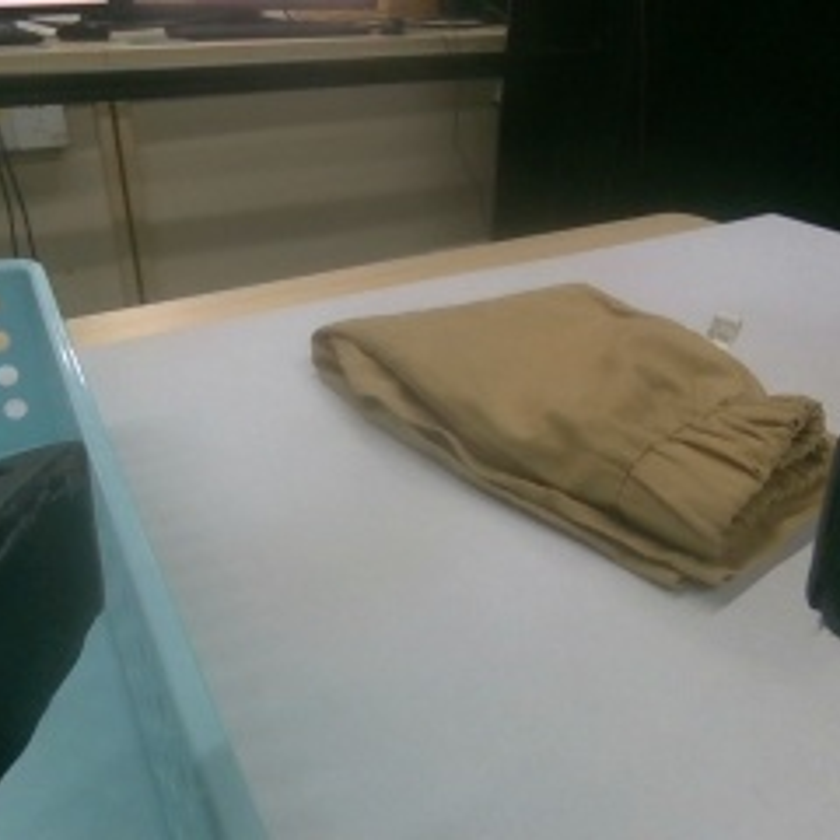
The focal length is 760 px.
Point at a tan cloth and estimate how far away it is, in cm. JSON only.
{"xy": [565, 393], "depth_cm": 31.6}
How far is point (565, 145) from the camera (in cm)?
146.6
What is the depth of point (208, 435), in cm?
34.8
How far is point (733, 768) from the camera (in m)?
0.205
